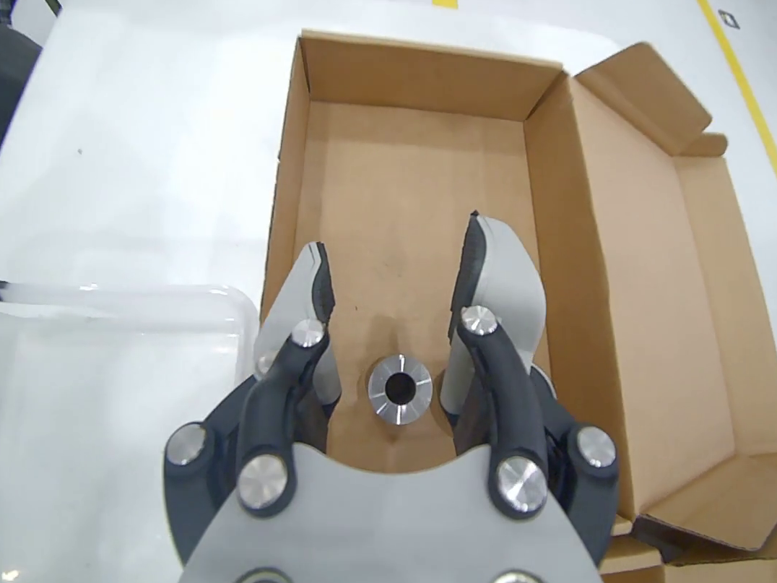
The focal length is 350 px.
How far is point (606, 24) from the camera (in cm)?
138.6
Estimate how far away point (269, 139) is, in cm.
29.6
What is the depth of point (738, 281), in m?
0.333
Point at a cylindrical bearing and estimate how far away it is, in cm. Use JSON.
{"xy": [398, 384], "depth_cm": 20.6}
